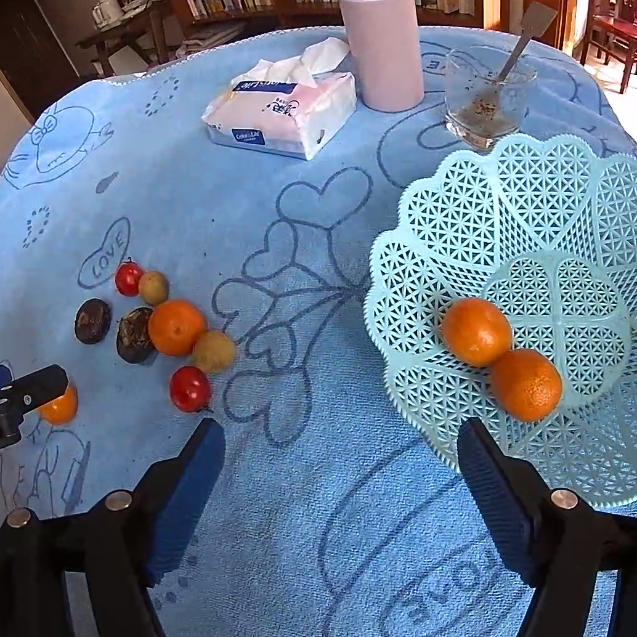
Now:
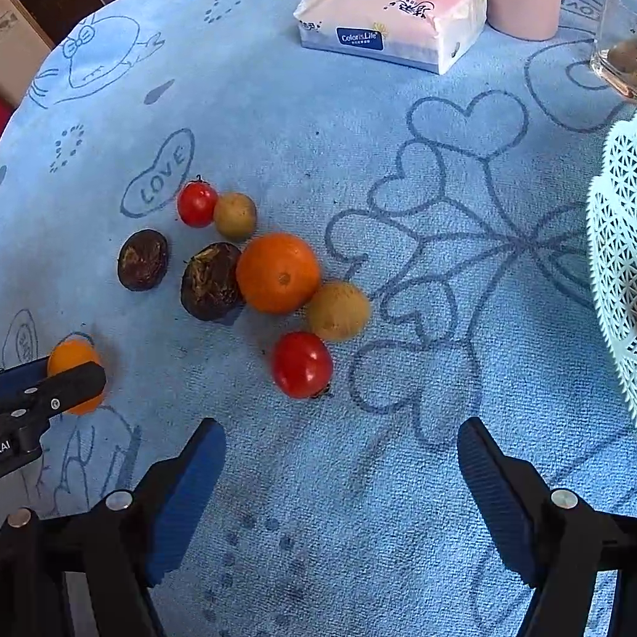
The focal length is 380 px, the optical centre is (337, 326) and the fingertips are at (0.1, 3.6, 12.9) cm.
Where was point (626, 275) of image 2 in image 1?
[436, 303]
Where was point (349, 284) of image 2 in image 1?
[224, 333]
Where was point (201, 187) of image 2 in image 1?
[130, 267]
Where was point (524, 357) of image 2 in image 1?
[345, 376]
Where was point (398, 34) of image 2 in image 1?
[273, 131]
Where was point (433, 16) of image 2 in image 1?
[296, 114]
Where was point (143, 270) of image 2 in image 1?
[92, 328]
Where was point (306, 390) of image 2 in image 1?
[191, 406]
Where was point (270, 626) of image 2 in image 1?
[175, 587]
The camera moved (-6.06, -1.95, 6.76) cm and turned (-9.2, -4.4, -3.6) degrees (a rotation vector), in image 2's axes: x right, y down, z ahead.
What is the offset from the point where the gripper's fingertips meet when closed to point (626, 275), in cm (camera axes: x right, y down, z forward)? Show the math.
Same point in image 1: (436, 303)
Lens distortion: too large to triangulate
Depth by eye ≈ 13.7 cm
Right of the camera ≈ 13.4 cm
Down from the camera ≈ -2.4 cm
Offset = (right, down, depth) − fingertips = (13.4, -2.4, 13.7) − (0.1, 3.6, 12.9) = (13.3, -6.0, 0.8) cm
Between the fingers? no
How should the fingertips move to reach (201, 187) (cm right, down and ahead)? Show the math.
Same point in image 1: (130, 267)
Lens distortion: too large to triangulate
Depth by eye ≈ 20.1 cm
Right of the camera ≈ -8.0 cm
Down from the camera ≈ -8.1 cm
Offset = (right, down, depth) − fingertips = (-8.0, -8.1, 20.1) − (0.1, 3.6, 12.9) = (-8.1, -11.7, 7.2) cm
Between the fingers? no
